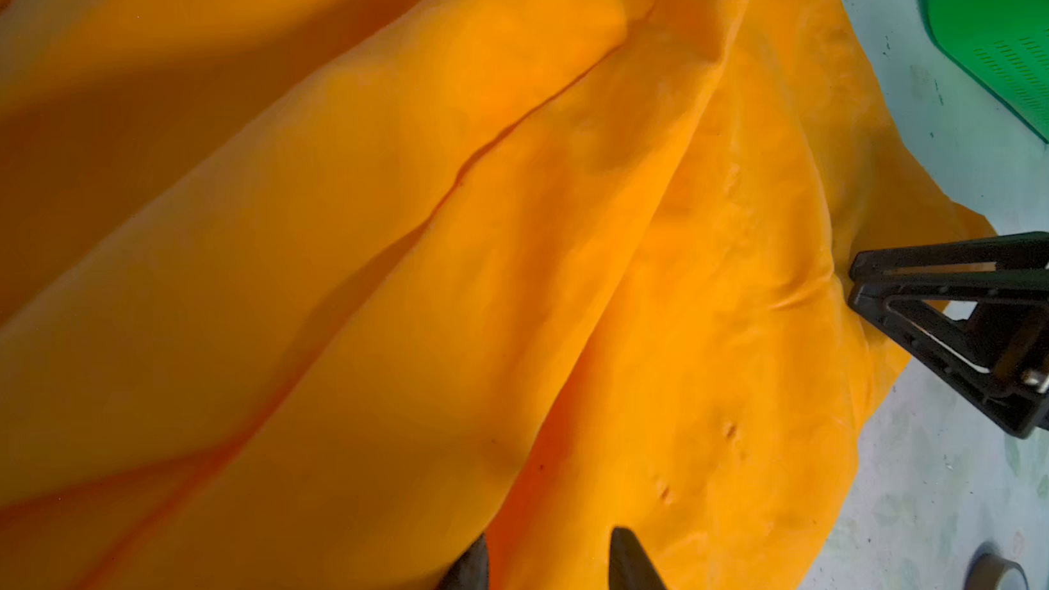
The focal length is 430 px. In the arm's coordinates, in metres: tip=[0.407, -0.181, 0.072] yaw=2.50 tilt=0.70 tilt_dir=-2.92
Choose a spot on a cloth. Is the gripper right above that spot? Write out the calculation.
Cloth: at (429, 177)
Where the gripper would land: (505, 511)
Gap right in the image: about -0.021 m
Gap up in the image: about 0.078 m
Image right, in the arm's axes = (cos(yaw), sin(yaw)) = (cos(2.50), sin(2.50)) = (-0.801, 0.598)
Image up, in the arm's axes = (-sin(yaw), cos(yaw)) = (-0.598, -0.801)
Move = gap right * image right + gap up * image up = -0.021 * (-0.801, 0.598) + 0.078 * (-0.598, -0.801) = (-0.030, -0.075) m
Goal = tip + move = (0.407, -0.181) + (-0.030, -0.075) = (0.377, -0.256) m
Distance to move = sqrt((-0.030)^2 + (-0.075)^2) = 0.081 m
Lined up (within 0.02 m)? 0.081 >= 0.02, so no
